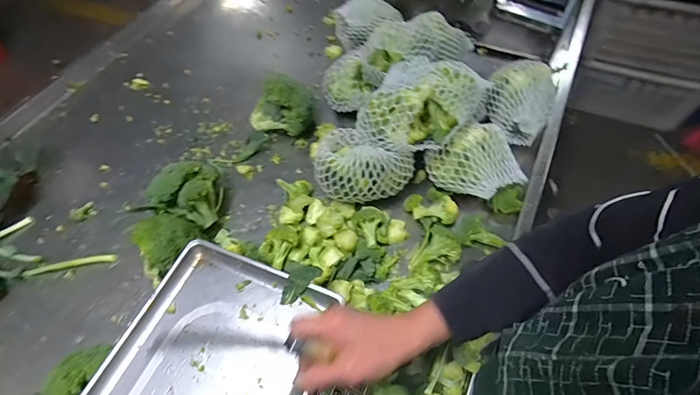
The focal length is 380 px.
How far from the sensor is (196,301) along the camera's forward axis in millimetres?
499

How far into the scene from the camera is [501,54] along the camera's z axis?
87.7 centimetres

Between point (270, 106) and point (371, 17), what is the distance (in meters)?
0.307

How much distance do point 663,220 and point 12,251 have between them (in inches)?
36.00

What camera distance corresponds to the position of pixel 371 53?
2.340ft

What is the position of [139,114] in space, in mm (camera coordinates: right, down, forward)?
(-471, -185, 843)

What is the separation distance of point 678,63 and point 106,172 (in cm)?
199.4

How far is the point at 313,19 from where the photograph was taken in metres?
1.012

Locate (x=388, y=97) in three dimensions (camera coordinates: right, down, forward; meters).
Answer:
(0.062, -0.160, 0.601)

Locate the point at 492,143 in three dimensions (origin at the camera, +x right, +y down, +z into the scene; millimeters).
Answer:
(233, -88, 619)

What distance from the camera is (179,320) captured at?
1.593ft

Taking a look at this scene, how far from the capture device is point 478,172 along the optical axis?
594 mm

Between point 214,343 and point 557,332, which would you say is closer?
point 557,332

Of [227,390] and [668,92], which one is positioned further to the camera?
[668,92]

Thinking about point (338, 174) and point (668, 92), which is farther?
point (668, 92)

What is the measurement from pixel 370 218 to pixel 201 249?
255 millimetres

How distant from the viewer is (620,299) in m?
0.242

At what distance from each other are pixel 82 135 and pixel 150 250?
45.1 centimetres

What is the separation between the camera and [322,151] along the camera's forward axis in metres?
0.642

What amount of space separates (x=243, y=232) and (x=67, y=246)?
320 mm

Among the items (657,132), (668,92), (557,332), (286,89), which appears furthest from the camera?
(657,132)

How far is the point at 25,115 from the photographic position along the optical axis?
860mm

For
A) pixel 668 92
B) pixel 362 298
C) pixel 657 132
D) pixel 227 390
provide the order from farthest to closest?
pixel 657 132 > pixel 668 92 > pixel 362 298 > pixel 227 390
